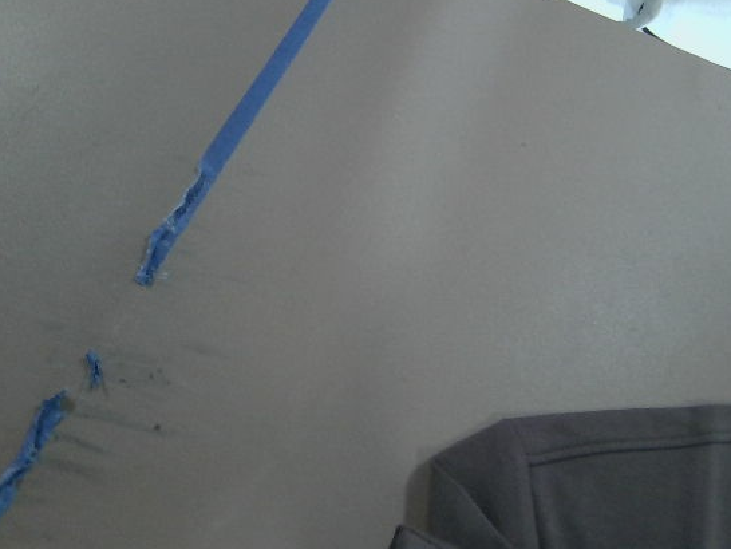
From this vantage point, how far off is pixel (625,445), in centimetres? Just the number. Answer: 23.8
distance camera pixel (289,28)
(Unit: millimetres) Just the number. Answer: 307
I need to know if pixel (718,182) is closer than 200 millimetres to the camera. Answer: No.
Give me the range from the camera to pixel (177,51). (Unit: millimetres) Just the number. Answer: 287
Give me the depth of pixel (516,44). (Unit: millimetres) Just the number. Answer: 334
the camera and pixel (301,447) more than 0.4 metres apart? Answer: No.
